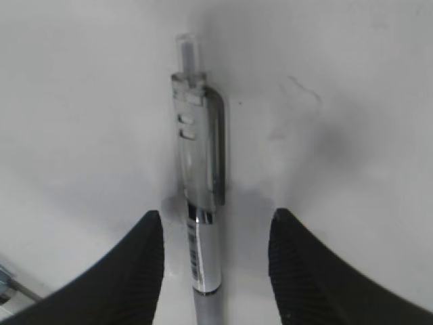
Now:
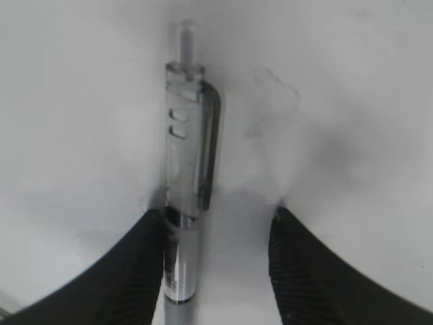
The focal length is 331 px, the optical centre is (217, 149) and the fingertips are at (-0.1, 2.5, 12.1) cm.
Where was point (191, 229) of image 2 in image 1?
[209, 223]
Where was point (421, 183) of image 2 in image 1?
out of view
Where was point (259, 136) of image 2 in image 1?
[281, 137]
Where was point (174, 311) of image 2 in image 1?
[203, 302]
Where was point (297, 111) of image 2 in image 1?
[318, 114]
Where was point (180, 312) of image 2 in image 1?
[208, 303]
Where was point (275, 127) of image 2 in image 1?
[297, 129]
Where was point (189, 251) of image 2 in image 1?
[210, 245]
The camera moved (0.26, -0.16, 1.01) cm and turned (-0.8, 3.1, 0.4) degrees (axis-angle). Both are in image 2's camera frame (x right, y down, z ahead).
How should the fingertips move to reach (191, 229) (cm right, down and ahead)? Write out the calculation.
Same point in image 1: (209, 223)
Lens distortion: small, but there's too little parallax to triangulate reliably
Estimated depth ≈ 11.1 cm
Right of the camera = (x - centre x) × depth / focal length = (191 - 217) × 11.1 / 331 = -0.9 cm
Down from the camera = (y - centre y) × depth / focal length = (229 - 149) × 11.1 / 331 = 2.7 cm
Offset = (right, down, depth) - fingertips = (-0.9, 2.7, 11.1) - (-0.1, 2.5, 12.1) = (-0.8, 0.2, -1.0) cm
Between the fingers? yes
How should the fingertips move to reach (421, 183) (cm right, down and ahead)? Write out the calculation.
Same point in image 1: out of view, so can't triangulate
Estimated depth ≈ 11.4 cm
Right of the camera = (x - centre x) × depth / focal length = (421 - 217) × 11.4 / 331 = 7.0 cm
Down from the camera = (y - centre y) × depth / focal length = (183 - 149) × 11.4 / 331 = 1.2 cm
Offset = (right, down, depth) - fingertips = (7.0, 1.2, 11.4) - (-0.1, 2.5, 12.1) = (7.1, -1.3, -0.7) cm
Between the fingers? no
